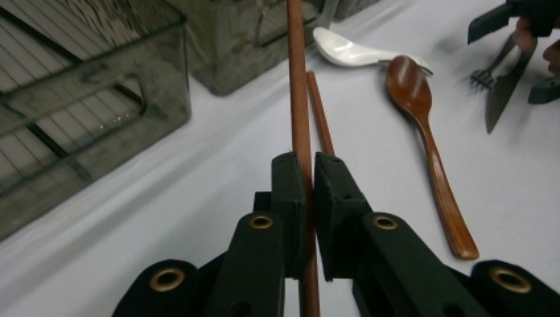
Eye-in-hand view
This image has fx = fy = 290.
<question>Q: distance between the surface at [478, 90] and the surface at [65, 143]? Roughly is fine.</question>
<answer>~14 inches.</answer>
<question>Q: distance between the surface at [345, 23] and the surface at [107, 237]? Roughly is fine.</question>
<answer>~12 inches.</answer>
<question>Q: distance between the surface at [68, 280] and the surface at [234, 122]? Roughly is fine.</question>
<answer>~5 inches.</answer>
